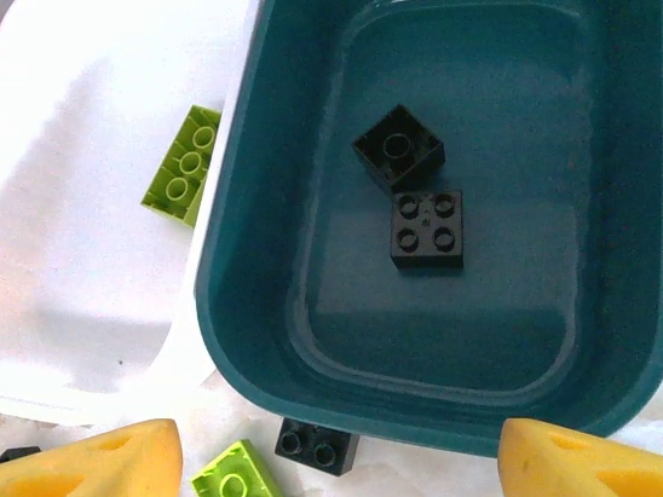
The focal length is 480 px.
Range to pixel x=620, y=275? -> 176 mm.
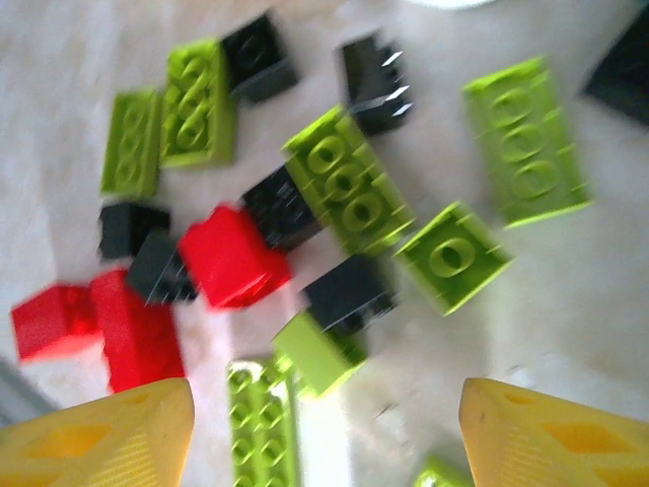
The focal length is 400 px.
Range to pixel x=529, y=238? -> 166 mm.
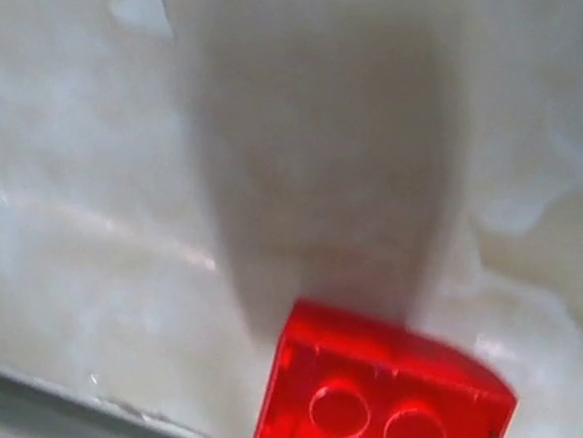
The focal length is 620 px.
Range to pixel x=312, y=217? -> 141 mm.
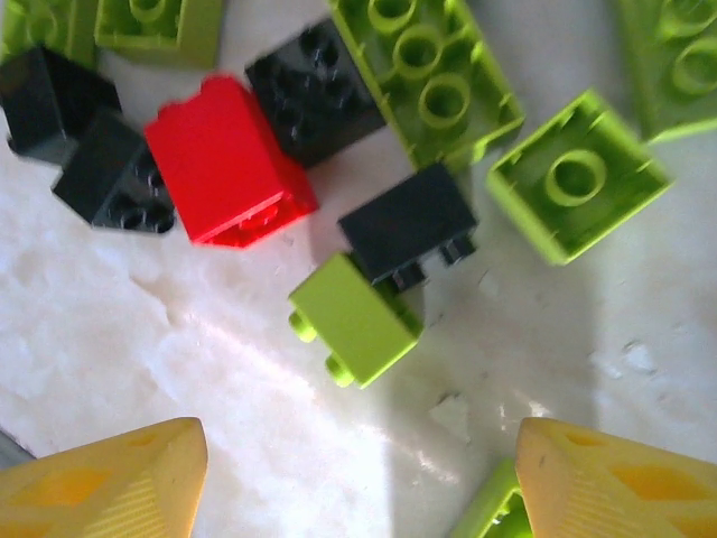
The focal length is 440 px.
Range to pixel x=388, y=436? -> 143 mm.
